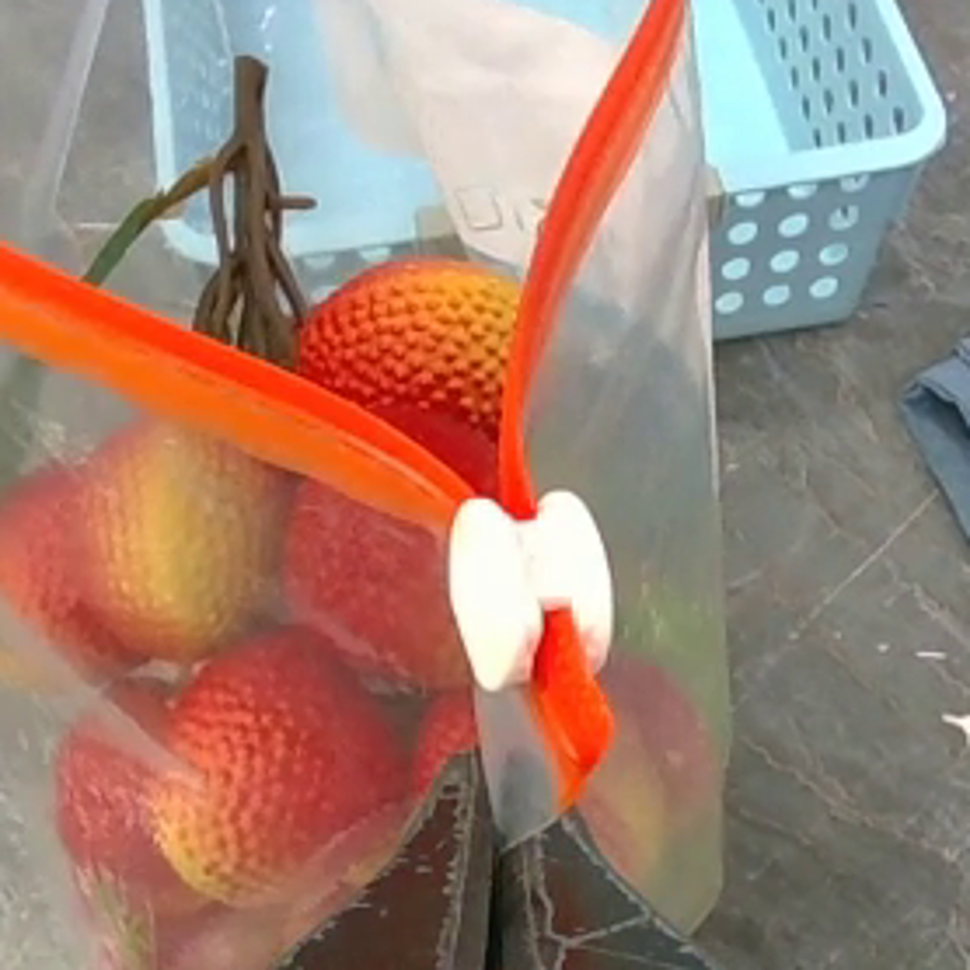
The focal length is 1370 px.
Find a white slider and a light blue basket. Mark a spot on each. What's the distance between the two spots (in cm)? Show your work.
White slider: at (511, 573), depth ≈ 10.6 cm
Light blue basket: at (821, 106), depth ≈ 42.8 cm
Difference across the image ≈ 18.5 cm
Depth difference = 42.8 − 10.6 = 32.2 cm
Total distance = √(difference across the image² + depth difference²) = √(18.5² + 32.2²) = 37.1 cm
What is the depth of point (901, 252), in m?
0.445
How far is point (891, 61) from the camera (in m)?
0.375
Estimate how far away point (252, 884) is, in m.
0.183
